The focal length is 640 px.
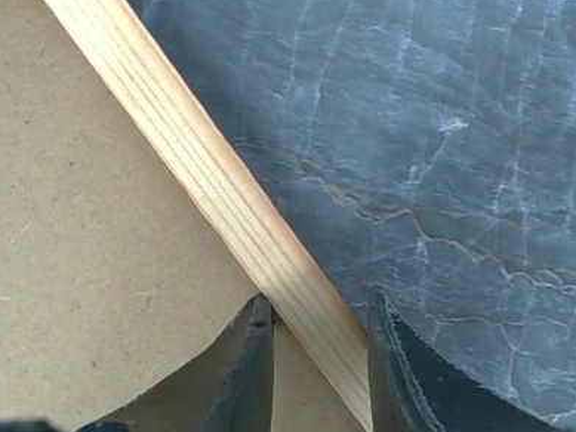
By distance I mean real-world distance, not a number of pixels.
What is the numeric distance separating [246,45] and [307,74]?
0.054 feet

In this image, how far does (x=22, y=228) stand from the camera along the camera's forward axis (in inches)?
6.26

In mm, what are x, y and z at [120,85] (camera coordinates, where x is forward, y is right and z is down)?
(142, -36, -28)

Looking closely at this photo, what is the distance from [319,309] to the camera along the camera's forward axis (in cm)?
15.0

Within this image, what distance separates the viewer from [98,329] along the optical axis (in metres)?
0.16

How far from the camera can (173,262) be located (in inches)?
6.37

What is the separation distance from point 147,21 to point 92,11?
19mm

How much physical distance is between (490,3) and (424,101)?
0.03m

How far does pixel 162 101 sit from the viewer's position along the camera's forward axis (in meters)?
0.14

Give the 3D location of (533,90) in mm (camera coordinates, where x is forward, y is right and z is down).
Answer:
(165, 65, -33)

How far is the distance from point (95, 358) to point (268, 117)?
7.5 cm

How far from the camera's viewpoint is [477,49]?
0.16m

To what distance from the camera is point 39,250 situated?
0.16 m

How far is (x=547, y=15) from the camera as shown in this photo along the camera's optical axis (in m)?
0.16

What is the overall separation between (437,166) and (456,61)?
0.090ft

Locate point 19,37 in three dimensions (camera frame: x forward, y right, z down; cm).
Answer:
(15.5, -6.3, -4.2)

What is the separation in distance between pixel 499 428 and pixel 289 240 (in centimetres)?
8.3

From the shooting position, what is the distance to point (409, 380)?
0.294ft
